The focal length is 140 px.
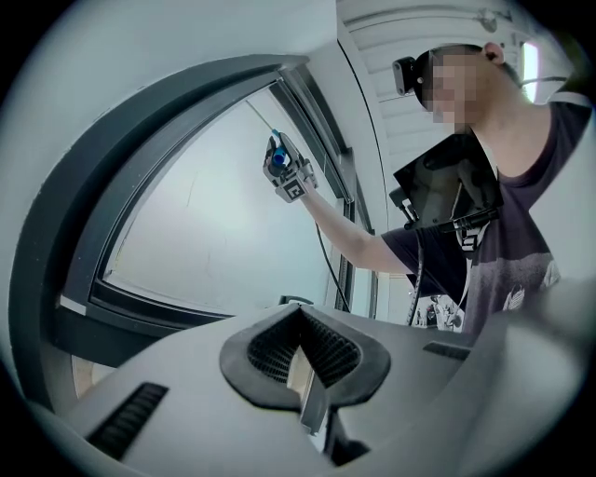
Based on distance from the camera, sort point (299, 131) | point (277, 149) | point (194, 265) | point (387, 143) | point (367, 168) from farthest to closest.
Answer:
point (367, 168) → point (387, 143) → point (299, 131) → point (277, 149) → point (194, 265)

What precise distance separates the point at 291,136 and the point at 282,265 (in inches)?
21.67

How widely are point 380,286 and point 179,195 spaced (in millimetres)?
3450

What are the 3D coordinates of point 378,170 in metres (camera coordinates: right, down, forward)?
(0.956, -0.811, 1.468)

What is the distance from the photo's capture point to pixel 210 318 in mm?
187

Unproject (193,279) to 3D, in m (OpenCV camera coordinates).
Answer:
(-0.192, 0.076, 0.215)

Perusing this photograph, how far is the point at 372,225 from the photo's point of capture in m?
2.43

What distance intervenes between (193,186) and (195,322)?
243 millimetres

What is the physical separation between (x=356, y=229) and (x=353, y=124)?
4.283 ft

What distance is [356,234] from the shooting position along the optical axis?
1.212 feet

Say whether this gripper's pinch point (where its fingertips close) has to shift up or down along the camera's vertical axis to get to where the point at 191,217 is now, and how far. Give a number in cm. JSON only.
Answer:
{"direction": "up", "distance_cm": 9.1}

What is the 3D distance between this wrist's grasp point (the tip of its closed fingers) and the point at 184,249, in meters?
0.23

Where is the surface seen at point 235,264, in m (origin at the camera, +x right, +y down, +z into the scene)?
(-0.142, 0.060, 0.295)

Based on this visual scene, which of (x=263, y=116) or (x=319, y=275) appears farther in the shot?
(x=319, y=275)

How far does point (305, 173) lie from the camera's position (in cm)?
35.7

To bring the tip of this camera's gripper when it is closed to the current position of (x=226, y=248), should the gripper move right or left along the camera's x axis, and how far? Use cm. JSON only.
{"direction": "left", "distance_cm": 16.3}

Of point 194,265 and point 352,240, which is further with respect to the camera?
point 352,240

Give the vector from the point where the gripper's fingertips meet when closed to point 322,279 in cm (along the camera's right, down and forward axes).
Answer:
(10.8, 15.1, 55.8)

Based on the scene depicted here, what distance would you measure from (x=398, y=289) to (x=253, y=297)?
11.064ft

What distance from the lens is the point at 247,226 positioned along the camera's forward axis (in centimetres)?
33.6

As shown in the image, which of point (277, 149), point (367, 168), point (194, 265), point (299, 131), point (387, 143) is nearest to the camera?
point (194, 265)

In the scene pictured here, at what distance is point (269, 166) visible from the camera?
1.074ft

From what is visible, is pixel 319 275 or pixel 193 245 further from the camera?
pixel 319 275

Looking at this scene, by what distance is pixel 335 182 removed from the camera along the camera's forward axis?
809mm

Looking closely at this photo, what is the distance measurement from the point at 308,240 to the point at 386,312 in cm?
300.7

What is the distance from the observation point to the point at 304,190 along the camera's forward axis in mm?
333

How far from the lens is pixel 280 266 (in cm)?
42.8
